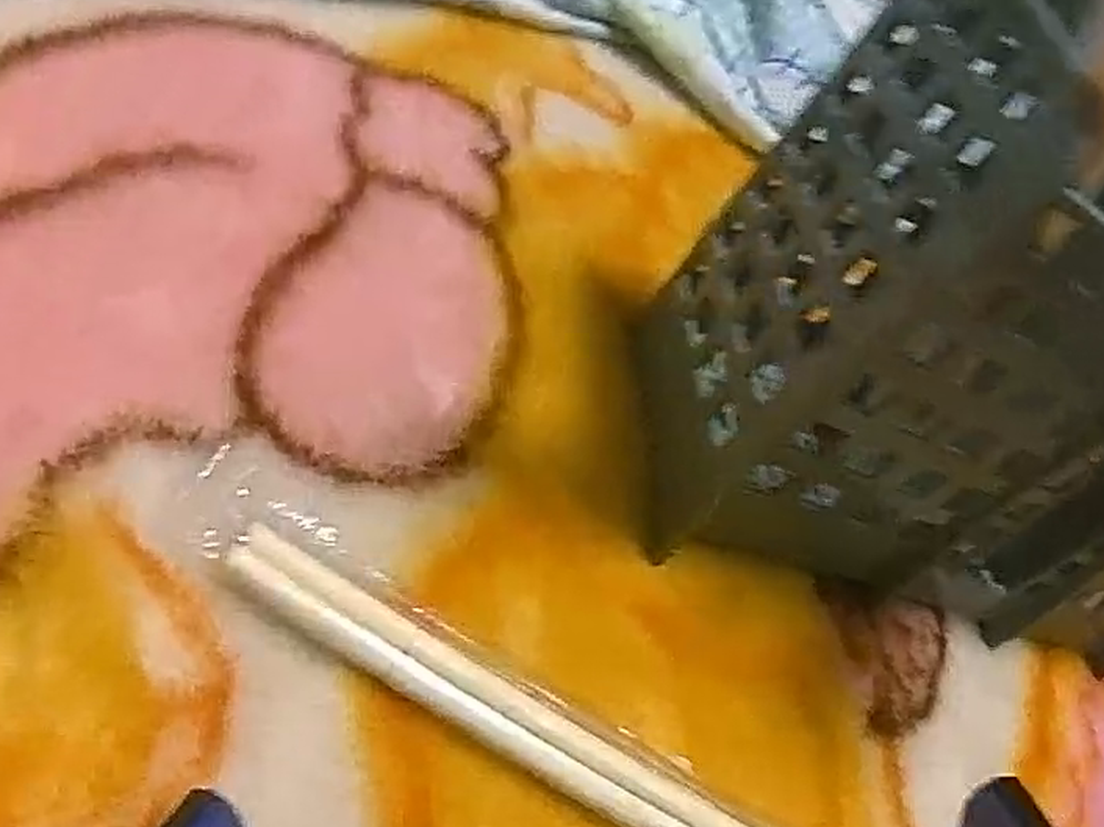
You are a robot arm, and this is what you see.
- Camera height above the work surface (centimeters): 13.4
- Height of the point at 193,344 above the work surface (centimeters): 0.0
